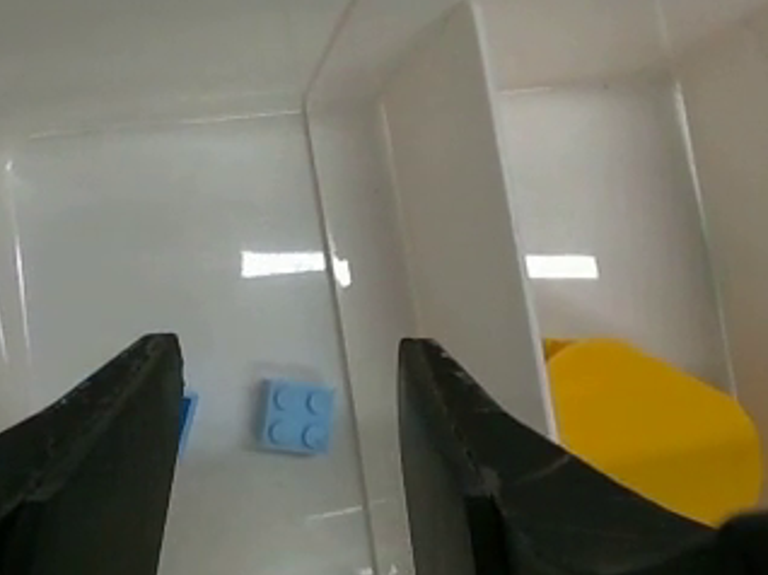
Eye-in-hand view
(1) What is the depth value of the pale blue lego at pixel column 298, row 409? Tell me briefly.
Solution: Roughly 22.4 centimeters.
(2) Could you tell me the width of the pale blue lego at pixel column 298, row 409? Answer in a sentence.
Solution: I'd say 1.7 centimeters.
